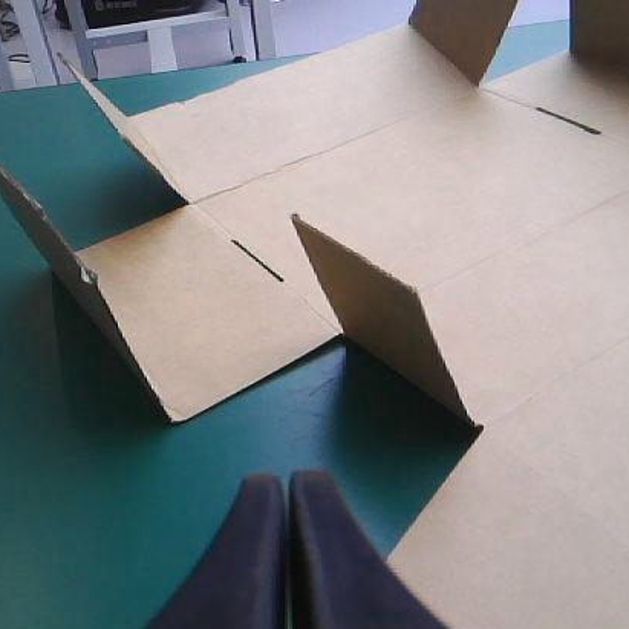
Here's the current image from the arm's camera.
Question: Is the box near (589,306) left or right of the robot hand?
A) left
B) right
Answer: B

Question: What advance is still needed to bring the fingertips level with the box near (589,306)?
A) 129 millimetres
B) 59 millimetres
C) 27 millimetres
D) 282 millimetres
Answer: D

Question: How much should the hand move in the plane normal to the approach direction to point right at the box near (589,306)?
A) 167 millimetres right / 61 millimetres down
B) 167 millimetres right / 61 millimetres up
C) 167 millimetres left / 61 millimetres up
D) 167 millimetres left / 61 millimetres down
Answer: A

